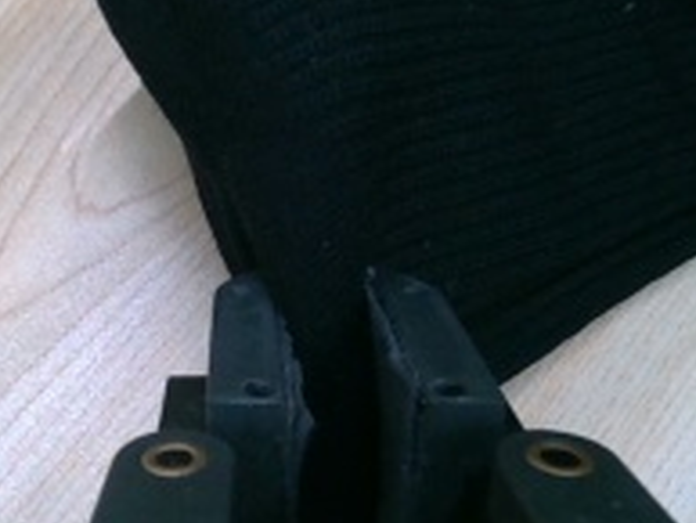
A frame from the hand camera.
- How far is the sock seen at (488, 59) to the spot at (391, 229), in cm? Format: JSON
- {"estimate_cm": 3.4}
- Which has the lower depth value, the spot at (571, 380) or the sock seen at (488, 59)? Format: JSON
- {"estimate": "sock seen at (488, 59)"}
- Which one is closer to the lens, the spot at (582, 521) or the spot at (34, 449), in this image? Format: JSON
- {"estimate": "spot at (582, 521)"}
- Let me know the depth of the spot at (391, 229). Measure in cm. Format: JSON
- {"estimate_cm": 11.0}
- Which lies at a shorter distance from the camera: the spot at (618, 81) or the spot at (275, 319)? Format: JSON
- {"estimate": "spot at (275, 319)"}
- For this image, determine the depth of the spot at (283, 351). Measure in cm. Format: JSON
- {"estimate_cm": 8.7}
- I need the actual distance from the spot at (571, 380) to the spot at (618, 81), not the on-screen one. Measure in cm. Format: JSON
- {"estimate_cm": 5.2}
